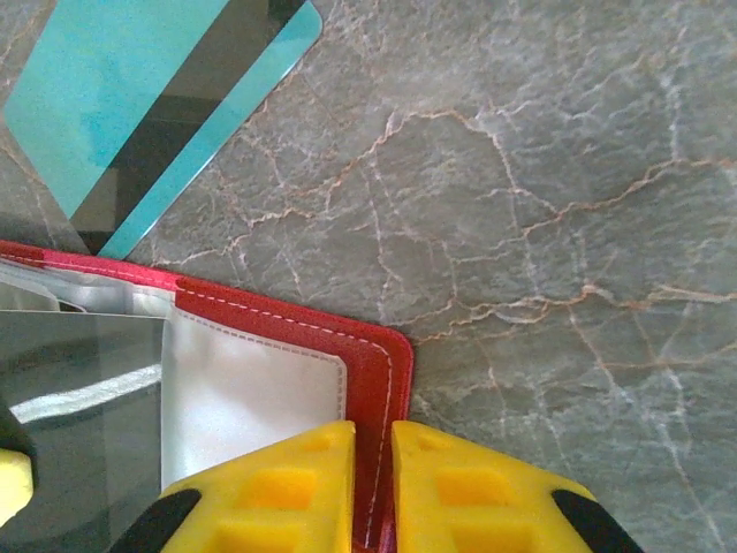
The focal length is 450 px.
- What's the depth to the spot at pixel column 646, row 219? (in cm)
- 6.8 centimeters
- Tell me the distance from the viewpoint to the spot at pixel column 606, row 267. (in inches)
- 2.8 inches
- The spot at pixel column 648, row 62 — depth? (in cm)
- 6.4 centimeters
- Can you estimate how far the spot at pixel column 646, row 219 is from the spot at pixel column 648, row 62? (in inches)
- 0.9 inches
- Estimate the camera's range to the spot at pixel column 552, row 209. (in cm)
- 7.3 centimeters
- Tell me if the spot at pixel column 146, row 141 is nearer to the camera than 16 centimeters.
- yep
